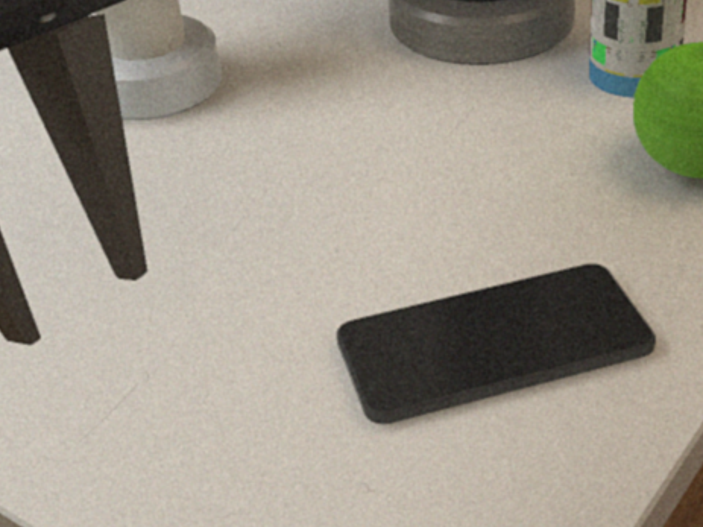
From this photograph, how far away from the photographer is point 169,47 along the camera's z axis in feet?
2.510

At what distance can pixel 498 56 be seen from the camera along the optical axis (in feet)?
2.581

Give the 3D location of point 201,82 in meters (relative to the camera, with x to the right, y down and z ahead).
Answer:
(-0.097, -0.117, 0.770)

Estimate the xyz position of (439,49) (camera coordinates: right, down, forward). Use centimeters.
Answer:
(6.0, -14.6, 79.3)

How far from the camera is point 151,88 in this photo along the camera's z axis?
753 mm

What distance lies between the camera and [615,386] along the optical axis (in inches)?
21.24

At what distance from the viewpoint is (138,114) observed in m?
0.764

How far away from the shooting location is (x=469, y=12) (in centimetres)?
78.1

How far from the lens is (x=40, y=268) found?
0.652m

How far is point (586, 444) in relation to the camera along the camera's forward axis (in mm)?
513

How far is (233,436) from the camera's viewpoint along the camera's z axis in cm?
53.7
